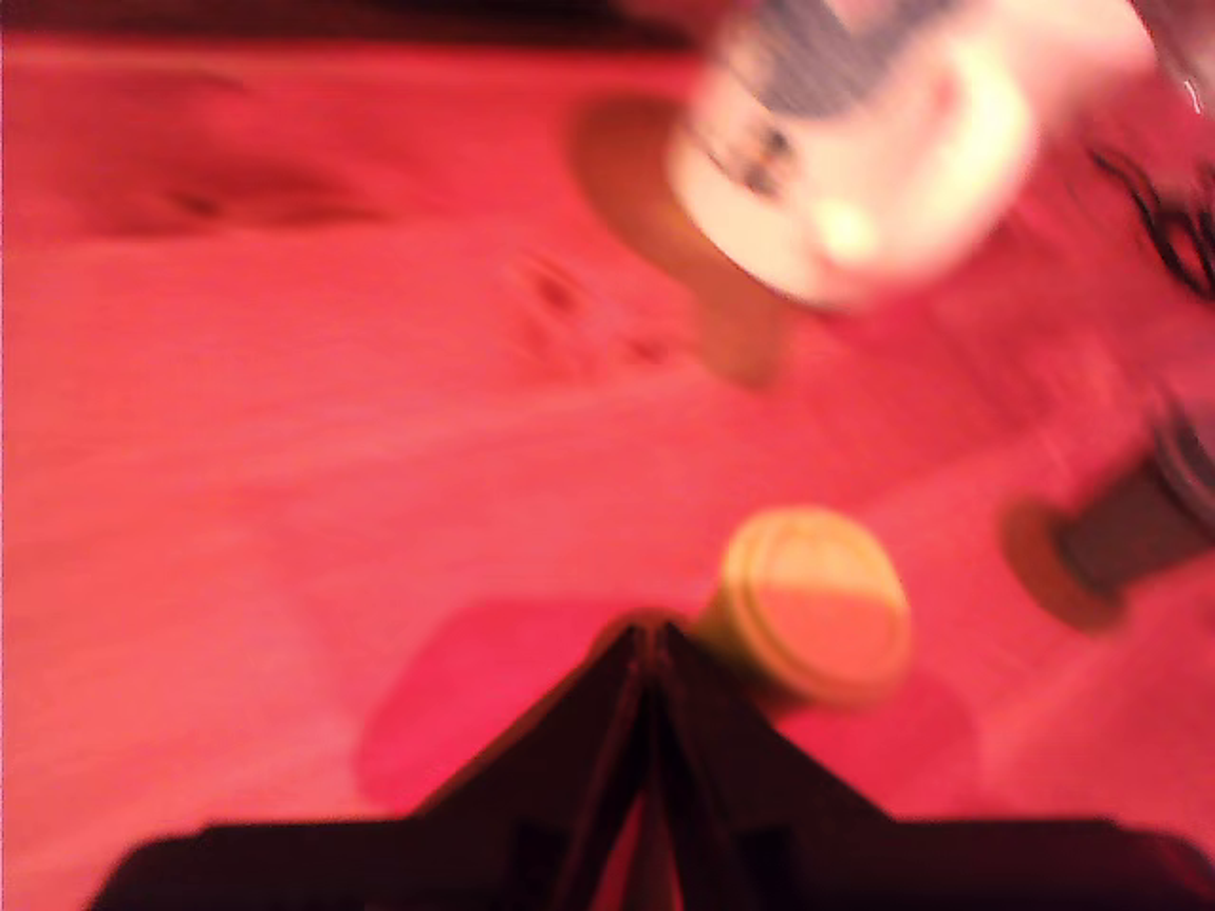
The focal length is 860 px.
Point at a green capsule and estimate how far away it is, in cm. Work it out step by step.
Position in the image: (813, 608)
Endpoints: (719, 567), (912, 644)
Apparent size = √((912 − 719)² + (644 − 567)²) = 208 px
Actual size ≈ 2.8 cm
Depth = focal length × actual size ÷ apparent size = 860 × 2.8 ÷ 208 = 11.6 cm
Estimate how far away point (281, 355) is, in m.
0.147
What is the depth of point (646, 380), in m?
0.182
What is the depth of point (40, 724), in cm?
10.2
